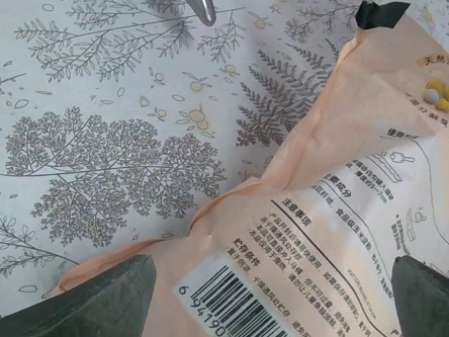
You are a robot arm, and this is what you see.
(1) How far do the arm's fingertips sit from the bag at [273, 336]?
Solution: 6.7 centimetres
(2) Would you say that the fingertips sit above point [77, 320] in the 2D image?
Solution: yes
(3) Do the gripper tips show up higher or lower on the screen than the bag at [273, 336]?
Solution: higher
